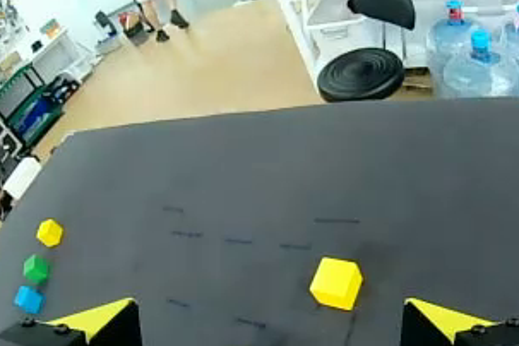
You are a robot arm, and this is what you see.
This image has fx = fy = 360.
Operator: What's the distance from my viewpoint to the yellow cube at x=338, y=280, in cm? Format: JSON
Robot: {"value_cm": 27.4}
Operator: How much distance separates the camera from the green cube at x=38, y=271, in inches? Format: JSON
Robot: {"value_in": 17.8}
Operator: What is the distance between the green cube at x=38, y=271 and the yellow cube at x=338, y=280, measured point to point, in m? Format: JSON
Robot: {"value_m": 0.463}
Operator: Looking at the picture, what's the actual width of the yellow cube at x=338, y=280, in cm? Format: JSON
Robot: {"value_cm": 3.6}
